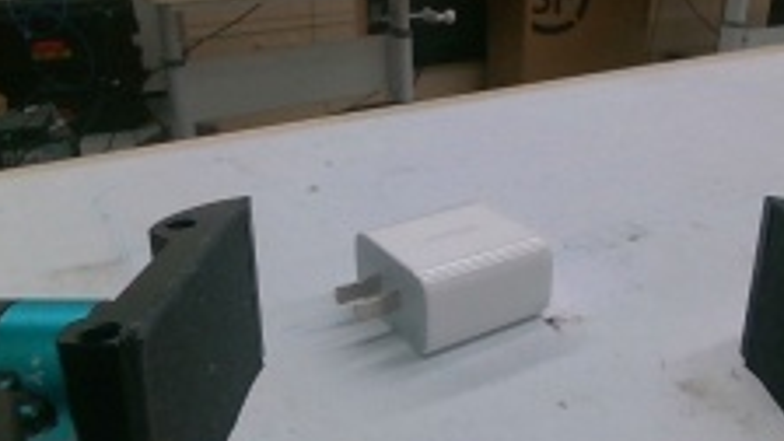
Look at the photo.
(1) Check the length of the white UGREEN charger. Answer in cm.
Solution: 6.5 cm
